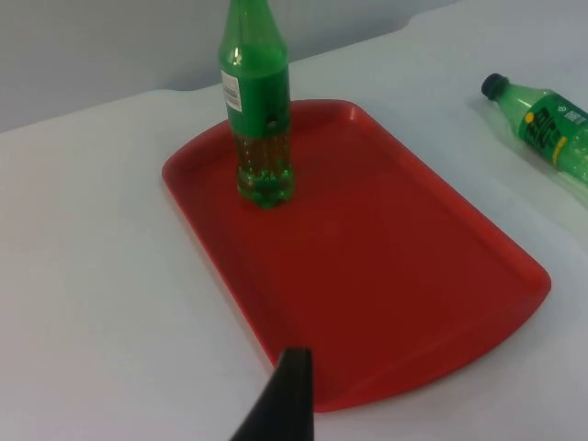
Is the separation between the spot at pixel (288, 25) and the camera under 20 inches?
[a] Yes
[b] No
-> b
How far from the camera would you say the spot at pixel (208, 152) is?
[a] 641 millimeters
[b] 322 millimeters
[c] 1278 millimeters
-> a
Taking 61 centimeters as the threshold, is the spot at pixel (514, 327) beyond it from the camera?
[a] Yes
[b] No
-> b
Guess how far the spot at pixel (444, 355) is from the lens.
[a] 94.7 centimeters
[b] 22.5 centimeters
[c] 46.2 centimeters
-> c
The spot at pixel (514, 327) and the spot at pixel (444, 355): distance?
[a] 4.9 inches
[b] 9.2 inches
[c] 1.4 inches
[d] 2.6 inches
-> d
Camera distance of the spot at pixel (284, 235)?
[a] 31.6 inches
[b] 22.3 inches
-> b
